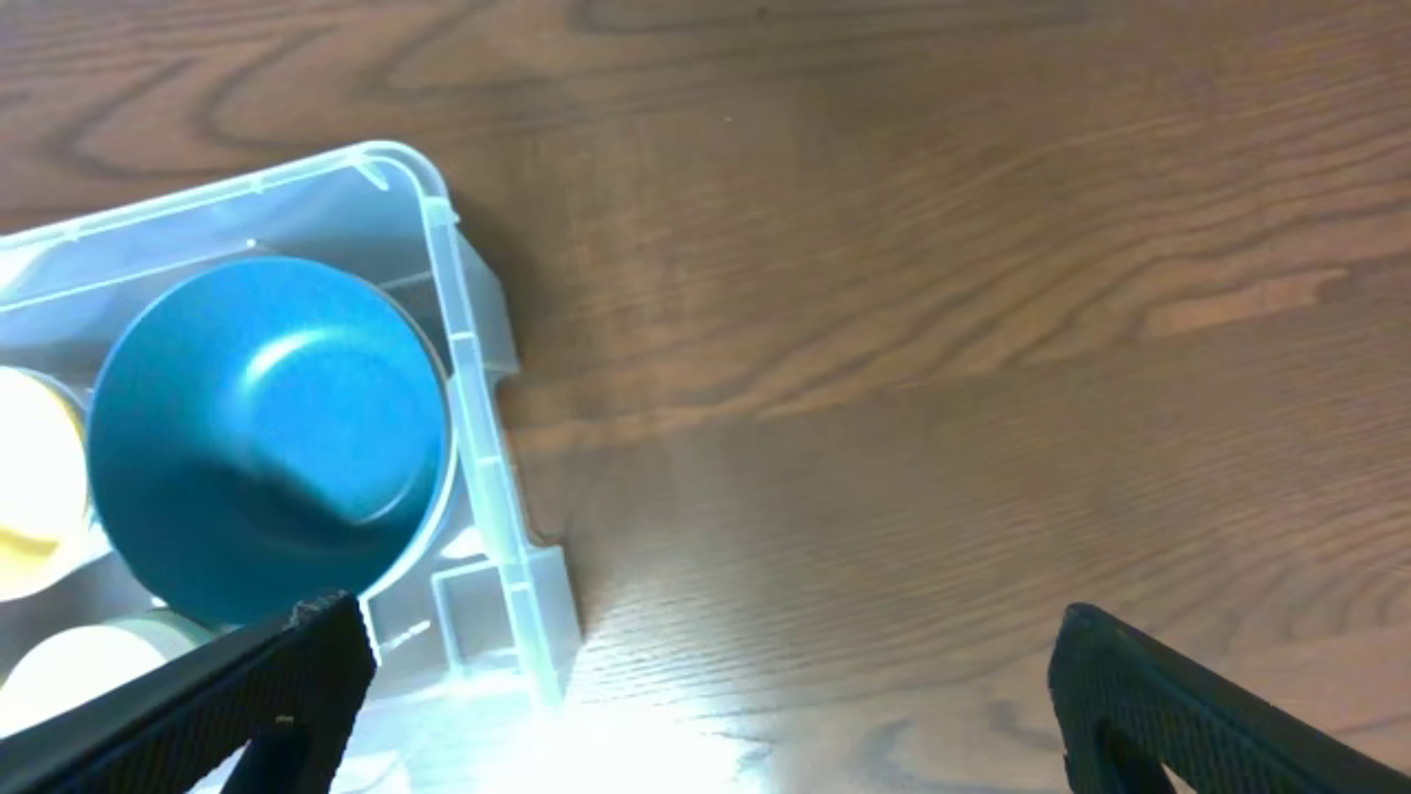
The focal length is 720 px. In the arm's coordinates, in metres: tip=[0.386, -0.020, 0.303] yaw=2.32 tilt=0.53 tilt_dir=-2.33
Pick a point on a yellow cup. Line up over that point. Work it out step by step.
Yellow cup: at (47, 526)
Spot straight below the gripper: (722, 509)
Error right in the picture ≈ -0.356 m
Error up in the picture ≈ -0.010 m
Picture right, in the arm's axes = (cos(yaw), sin(yaw)) = (cos(2.32), sin(2.32)) = (-0.681, 0.732)
Picture up, in the arm's axes = (-sin(yaw), cos(yaw)) = (-0.732, -0.681)
Move = error right * picture right + error up * picture up = -0.356 * (-0.681, 0.732) + (-0.010) * (-0.732, -0.681) = (0.250, -0.254) m
Target = tip + move = (0.386, -0.020) + (0.250, -0.254) = (0.636, -0.274) m
Length of the move = sqrt(0.250^2 + (-0.254)^2) = 0.356 m
Lined up to begin with (within 0.02 m)? 0.356 >= 0.02, so no
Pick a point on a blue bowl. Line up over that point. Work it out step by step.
Blue bowl: at (272, 420)
Spot straight below the gripper: (722, 509)
Error right in the picture ≈ -0.242 m
Error up in the picture ≈ 0.047 m
Picture right, in the arm's axes = (cos(yaw), sin(yaw)) = (cos(2.32), sin(2.32)) = (-0.681, 0.732)
Picture up, in the arm's axes = (-sin(yaw), cos(yaw)) = (-0.732, -0.681)
Move = error right * picture right + error up * picture up = -0.242 * (-0.681, 0.732) + 0.047 * (-0.732, -0.681) = (0.130, -0.209) m
Target = tip + move = (0.386, -0.020) + (0.130, -0.209) = (0.516, -0.229) m
Length of the move = sqrt(0.130^2 + (-0.209)^2) = 0.246 m
Lined up to begin with (within 0.02 m)? 0.246 >= 0.02, so no
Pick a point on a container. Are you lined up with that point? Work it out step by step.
Container: at (472, 620)
Spot straight below the gripper: (722, 509)
Error right in the picture ≈ -0.142 m
Error up in the picture ≈ -0.065 m
Picture right, in the arm's axes = (cos(yaw), sin(yaw)) = (cos(2.32), sin(2.32)) = (-0.681, 0.732)
Picture up, in the arm's axes = (-sin(yaw), cos(yaw)) = (-0.732, -0.681)
Move = error right * picture right + error up * picture up = -0.142 * (-0.681, 0.732) + (-0.065) * (-0.732, -0.681) = (0.144, -0.060) m
Target = tip + move = (0.386, -0.020) + (0.144, -0.060) = (0.530, -0.080) m
Length of the move = sqrt(0.144^2 + (-0.060)^2) = 0.156 m
Lined up (within 0.02 m)? 0.156 >= 0.02, so no
